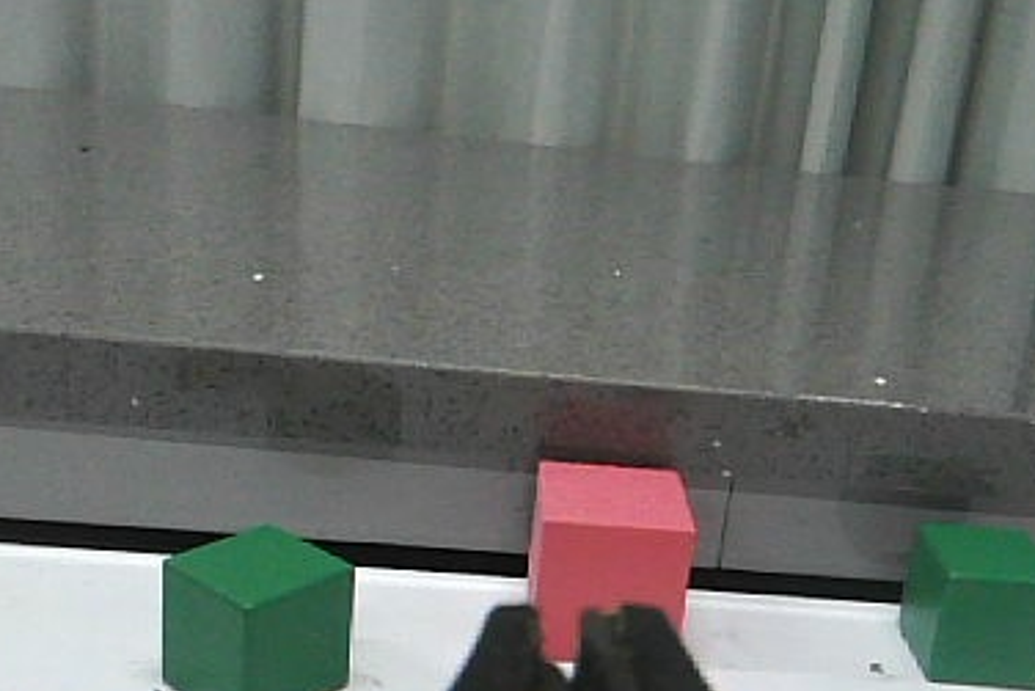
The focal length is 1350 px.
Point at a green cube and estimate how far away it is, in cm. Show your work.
Position in the image: (254, 607)
Edge pixels: (163, 629), (350, 629)
Size in pixels = 350 − 163 = 187 px
Real size ≈ 6.4 cm
Depth = focal length × real size ÷ size in pixels = 1350 × 6.4 ÷ 187 = 46.2 cm
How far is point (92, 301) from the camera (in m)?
0.585
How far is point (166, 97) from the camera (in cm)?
112.6
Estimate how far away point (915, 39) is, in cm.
111.2
